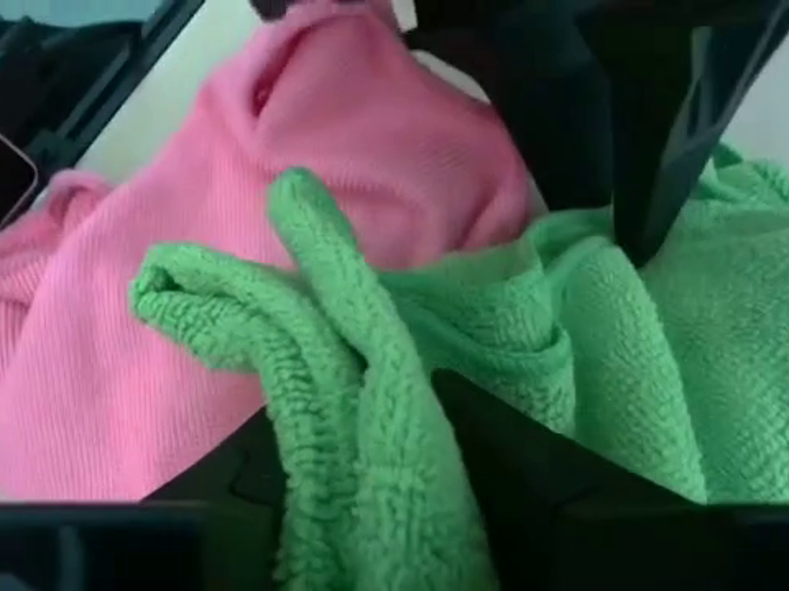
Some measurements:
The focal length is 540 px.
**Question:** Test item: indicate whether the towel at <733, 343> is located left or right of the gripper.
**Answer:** Going by the photo, right.

